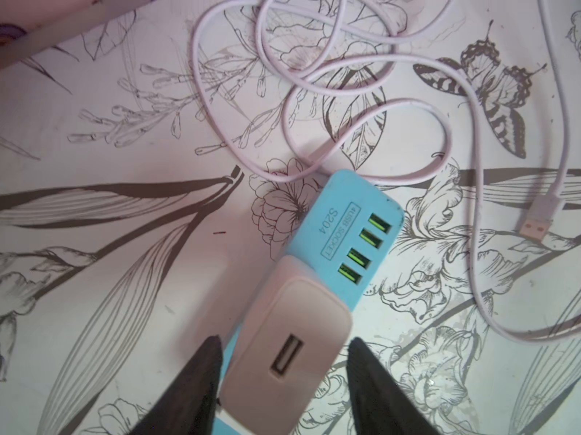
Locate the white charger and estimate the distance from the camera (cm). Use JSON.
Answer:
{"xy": [299, 312], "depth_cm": 7.6}

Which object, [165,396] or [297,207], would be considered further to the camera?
[297,207]

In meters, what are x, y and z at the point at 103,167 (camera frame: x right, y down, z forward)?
(-0.126, -0.032, 0.161)

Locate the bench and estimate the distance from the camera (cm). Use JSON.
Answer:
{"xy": [99, 263], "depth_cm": 15.8}

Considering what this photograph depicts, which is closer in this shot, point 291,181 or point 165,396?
point 165,396

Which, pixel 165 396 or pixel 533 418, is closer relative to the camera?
pixel 165 396

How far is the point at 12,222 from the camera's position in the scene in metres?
0.156

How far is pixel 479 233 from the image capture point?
171 mm

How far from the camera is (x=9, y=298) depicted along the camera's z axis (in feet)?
0.507

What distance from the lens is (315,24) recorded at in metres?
0.172

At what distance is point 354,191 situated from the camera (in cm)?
13.9

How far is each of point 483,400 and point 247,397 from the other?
18.0cm

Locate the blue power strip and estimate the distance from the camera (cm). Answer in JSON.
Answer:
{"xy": [341, 214], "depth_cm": 13.9}

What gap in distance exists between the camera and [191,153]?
0.539 feet

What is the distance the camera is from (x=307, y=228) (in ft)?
0.450

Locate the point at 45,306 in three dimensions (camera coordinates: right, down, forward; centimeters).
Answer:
(-15.9, 5.4, 15.5)

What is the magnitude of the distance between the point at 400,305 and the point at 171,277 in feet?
0.504

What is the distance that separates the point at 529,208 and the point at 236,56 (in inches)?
8.96

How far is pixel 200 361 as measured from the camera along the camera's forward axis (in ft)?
0.260

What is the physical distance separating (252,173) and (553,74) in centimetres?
22.7
